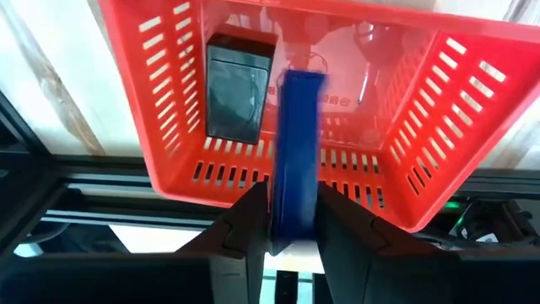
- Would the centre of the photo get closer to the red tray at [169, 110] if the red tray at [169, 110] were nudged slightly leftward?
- No
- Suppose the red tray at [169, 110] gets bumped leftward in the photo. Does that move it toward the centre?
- No
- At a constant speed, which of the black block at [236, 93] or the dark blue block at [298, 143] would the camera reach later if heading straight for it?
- The black block
